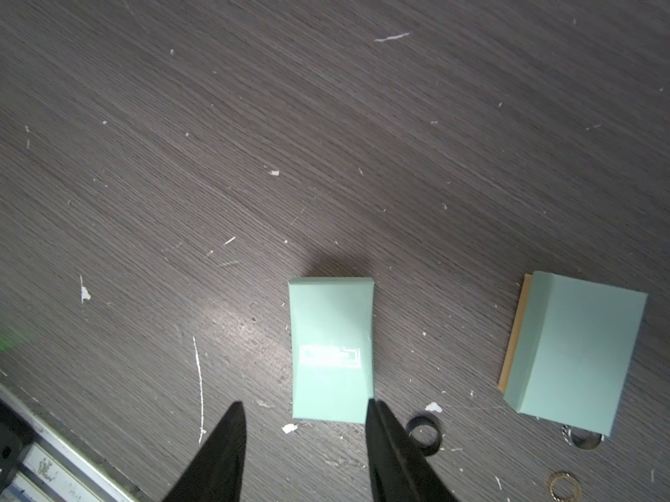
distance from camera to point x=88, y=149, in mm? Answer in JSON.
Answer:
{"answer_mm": 212}
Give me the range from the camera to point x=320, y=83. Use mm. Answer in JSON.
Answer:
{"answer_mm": 202}
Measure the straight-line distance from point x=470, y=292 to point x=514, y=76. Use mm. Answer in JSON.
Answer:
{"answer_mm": 136}
